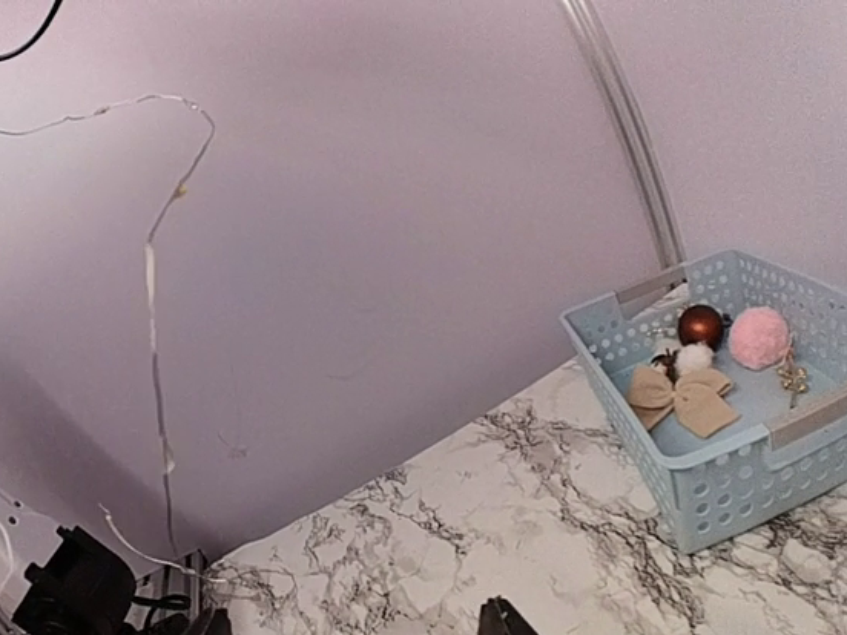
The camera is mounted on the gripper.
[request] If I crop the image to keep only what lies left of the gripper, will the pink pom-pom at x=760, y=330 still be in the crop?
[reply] no
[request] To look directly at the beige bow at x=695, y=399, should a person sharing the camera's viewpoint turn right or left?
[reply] right
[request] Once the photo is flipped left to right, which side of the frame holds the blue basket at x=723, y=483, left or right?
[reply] left
